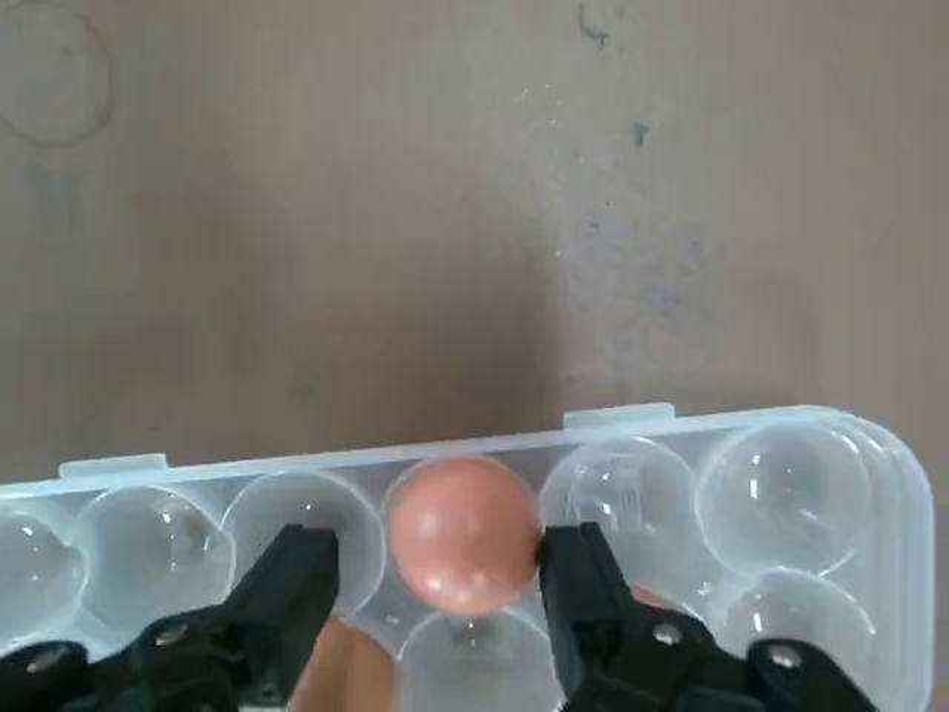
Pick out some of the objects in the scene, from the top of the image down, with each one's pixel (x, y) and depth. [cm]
1. clear plastic egg carton: [814, 524]; 17.5 cm
2. brown egg: [466, 531]; 14.7 cm
3. brown egg: [346, 671]; 16.6 cm

